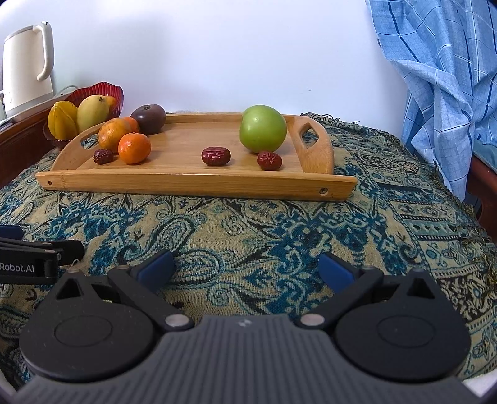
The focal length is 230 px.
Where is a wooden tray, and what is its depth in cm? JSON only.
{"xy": [176, 176], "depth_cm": 20.0}
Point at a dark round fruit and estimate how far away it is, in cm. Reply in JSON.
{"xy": [151, 117], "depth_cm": 34.7}
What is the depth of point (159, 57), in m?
0.53
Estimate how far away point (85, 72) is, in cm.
54.7
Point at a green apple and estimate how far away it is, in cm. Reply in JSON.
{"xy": [263, 128], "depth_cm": 24.8}
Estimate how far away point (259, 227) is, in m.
0.18
